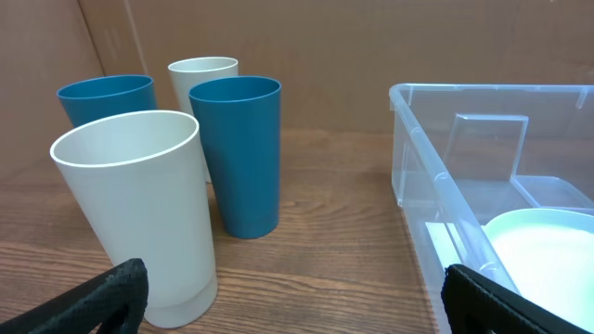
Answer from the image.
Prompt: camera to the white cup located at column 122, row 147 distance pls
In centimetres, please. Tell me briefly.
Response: Looks like 23.8 cm.

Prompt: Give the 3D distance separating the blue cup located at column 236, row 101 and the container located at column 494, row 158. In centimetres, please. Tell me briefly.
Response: Around 36.7 cm, point to point.

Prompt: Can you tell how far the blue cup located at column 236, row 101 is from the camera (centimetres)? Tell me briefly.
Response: It's about 25.5 cm away.

